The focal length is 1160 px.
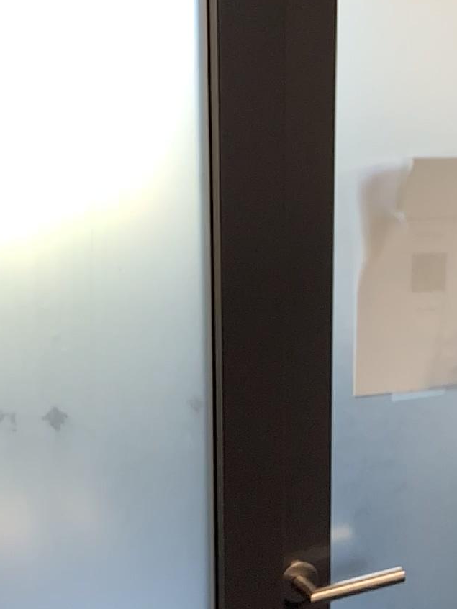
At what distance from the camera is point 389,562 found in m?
1.48

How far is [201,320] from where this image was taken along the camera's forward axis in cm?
131

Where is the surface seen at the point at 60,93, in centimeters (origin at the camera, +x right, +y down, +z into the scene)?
(-17, -22, 123)

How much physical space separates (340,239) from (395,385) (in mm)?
200

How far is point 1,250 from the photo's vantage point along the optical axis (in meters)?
1.23

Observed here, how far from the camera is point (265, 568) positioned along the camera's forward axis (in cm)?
140

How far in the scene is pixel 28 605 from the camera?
4.27ft

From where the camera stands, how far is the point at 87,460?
51.2 inches

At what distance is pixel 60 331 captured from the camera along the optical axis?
49.8 inches

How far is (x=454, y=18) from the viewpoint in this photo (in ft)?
4.62

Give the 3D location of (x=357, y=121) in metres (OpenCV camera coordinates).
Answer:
(0.15, -0.22, 1.38)

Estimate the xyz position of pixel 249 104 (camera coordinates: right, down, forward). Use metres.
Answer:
(0.02, -0.22, 1.28)

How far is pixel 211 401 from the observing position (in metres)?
1.32
